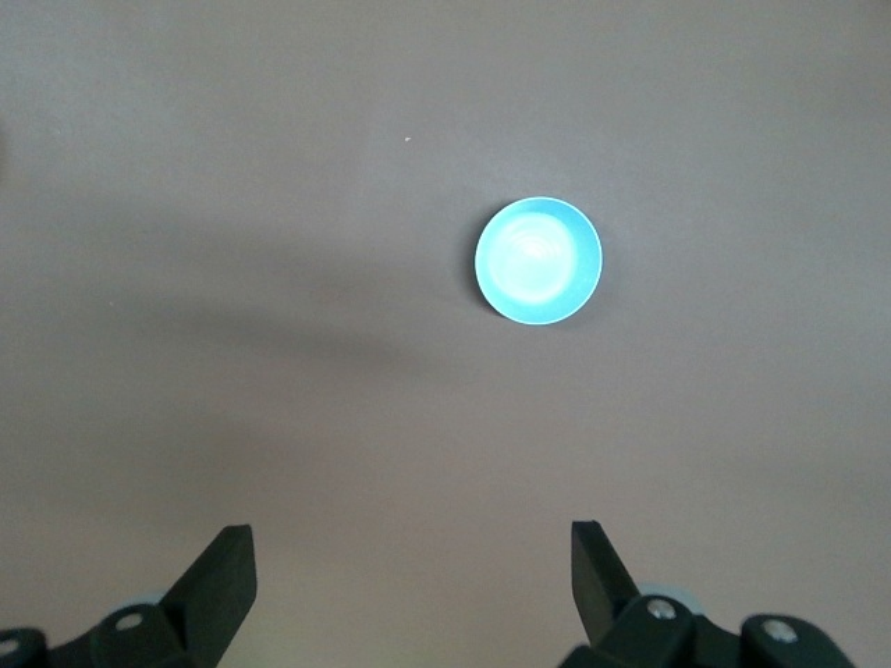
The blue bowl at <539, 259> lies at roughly 0.54 m from the camera.
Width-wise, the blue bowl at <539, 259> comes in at 0.12 m.
